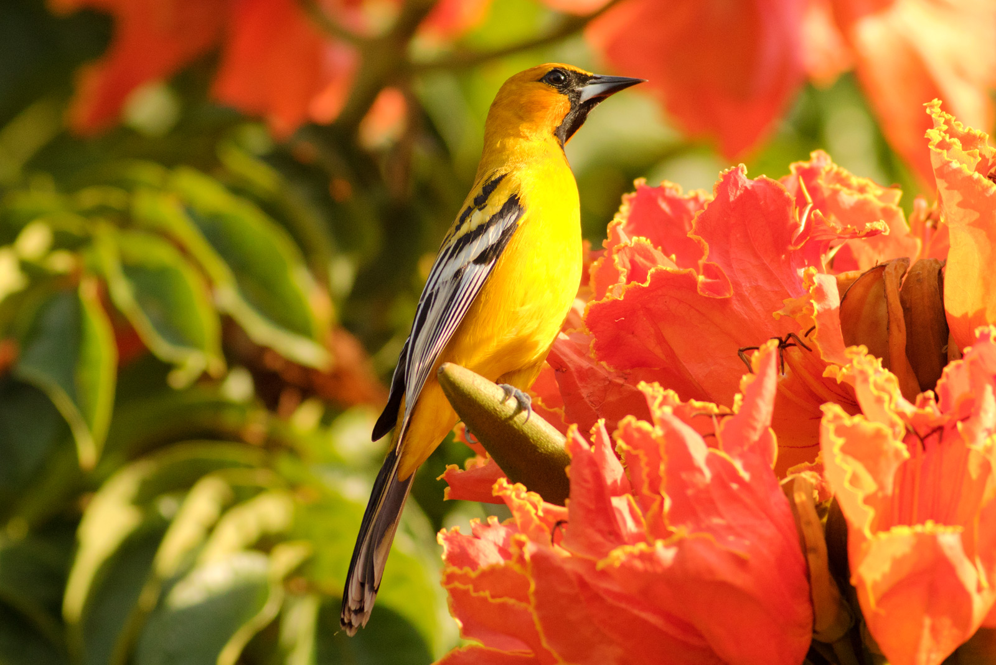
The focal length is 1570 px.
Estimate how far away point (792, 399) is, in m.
0.383
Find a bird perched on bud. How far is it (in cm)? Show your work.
Location: (488, 291)
Edge pixels: (345, 626), (576, 68)
Apparent span = sqrt((576 - 345)^2 + (626 - 68)^2) = 604 px
Real span: about 20.2 cm
Depth = focal length * real span / apparent span = 1570 * 20.2 / 604 = 52.5 cm
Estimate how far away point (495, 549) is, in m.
0.379
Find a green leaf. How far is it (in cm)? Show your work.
Location: (134, 510)
Edge pixels: (63, 603), (212, 442)
Apparent span = sqrt((212 - 63)^2 + (603 - 442)^2) = 219 px
Real span: about 8.5 cm
Depth = focal length * real span / apparent span = 1570 * 8.5 / 219 = 60.9 cm
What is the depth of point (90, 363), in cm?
57.7
